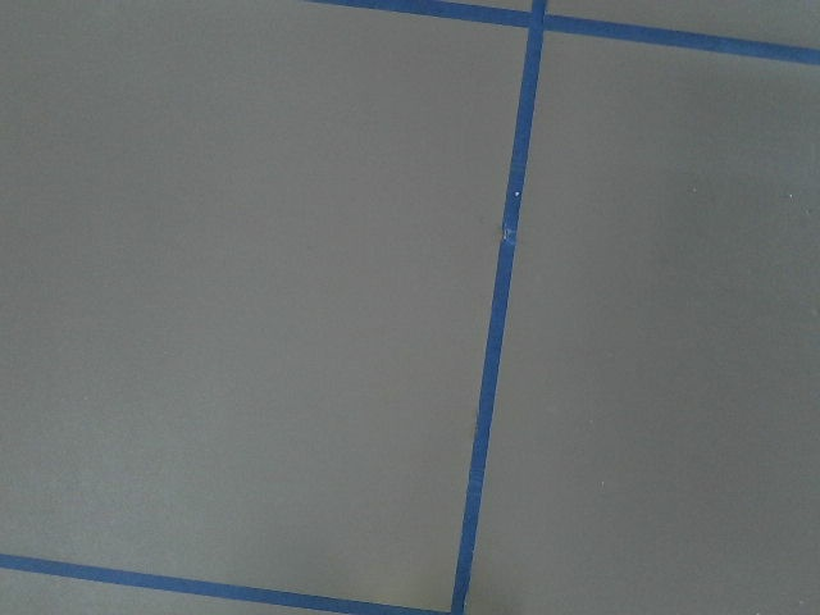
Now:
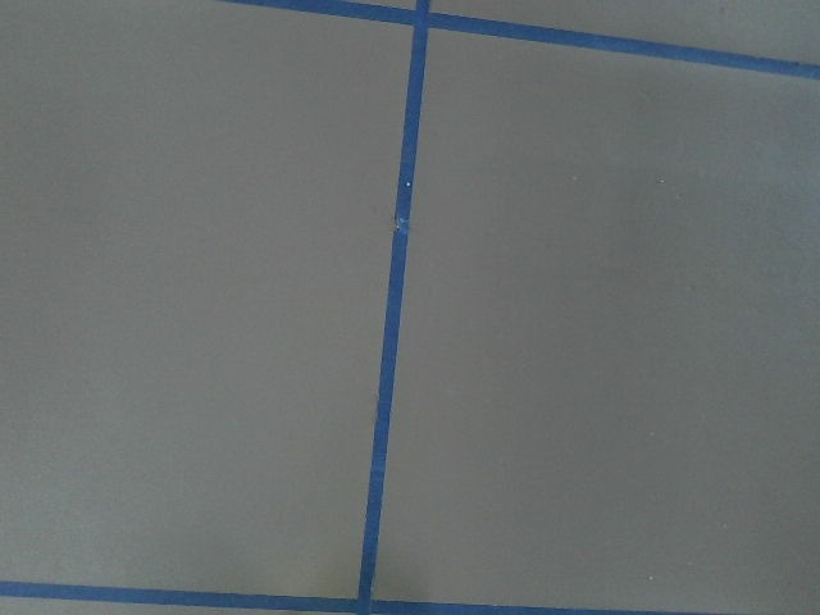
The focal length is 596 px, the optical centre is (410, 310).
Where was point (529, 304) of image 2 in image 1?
[640, 321]
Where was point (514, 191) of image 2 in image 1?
[628, 202]
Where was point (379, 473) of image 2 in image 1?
[477, 487]
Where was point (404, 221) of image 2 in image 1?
[511, 231]
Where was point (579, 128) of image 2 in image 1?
[702, 136]
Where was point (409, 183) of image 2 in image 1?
[518, 193]
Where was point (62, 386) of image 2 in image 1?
[171, 386]
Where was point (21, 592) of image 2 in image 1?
[128, 582]
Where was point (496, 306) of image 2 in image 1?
[604, 322]
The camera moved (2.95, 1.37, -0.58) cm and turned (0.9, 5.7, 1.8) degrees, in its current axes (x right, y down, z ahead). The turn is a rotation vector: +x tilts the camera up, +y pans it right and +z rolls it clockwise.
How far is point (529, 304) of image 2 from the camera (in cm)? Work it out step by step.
In image 1: (640, 321)
Lens distortion: small
With the camera's turn undone = (640, 321) rotated by (-0.9, -5.7, -1.8) degrees = (575, 324)
Parallax in x = 575 - 529 = 46 px
Pixels from centre = 575 - 410 = 165 px
Depth = (focal length · move right - pixels from centre · move ahead) / parallax = (596 · 2.95 - 165 · (-0.58)) / 46 = (1758.2 - (-95.7)) / 46 = 1853.9 / 46 = 40.3 cm
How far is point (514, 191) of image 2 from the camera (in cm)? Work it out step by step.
In image 1: (628, 202)
Lens distortion: small
With the camera's turn undone = (628, 202) rotated by (-0.9, -5.7, -1.8) degrees = (559, 209)
Parallax in x = 559 - 514 = 45 px
Pixels from centre = 559 - 410 = 149 px
Depth = (focal length · move right - pixels from centre · move ahead) / parallax = (596 · 2.95 - 149 · (-0.58)) / 45 = (1758.2 - (-86.42)) / 45 = 1844.62 / 45 = 41.0 cm
